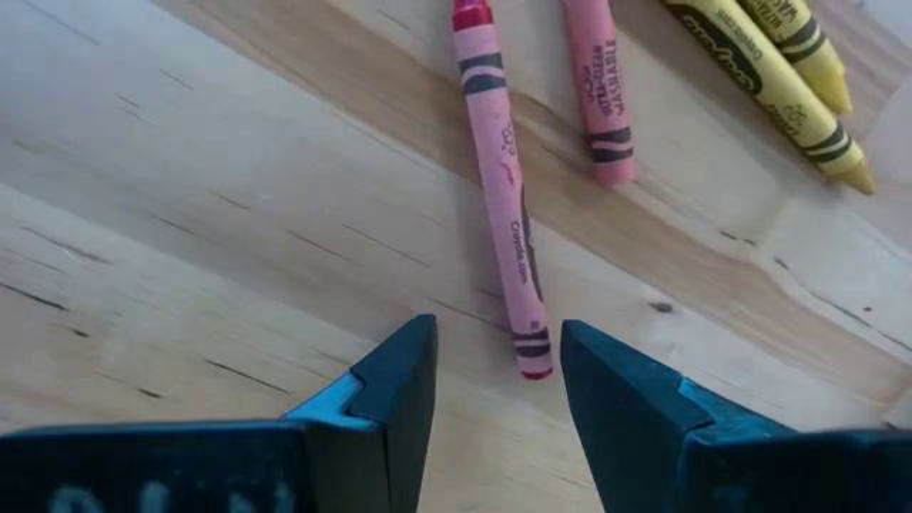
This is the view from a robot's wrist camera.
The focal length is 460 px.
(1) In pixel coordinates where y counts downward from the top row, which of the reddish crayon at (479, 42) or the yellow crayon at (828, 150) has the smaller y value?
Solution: the reddish crayon
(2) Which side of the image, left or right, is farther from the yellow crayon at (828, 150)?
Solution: left
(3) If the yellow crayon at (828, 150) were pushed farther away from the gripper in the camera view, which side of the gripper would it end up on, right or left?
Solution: right
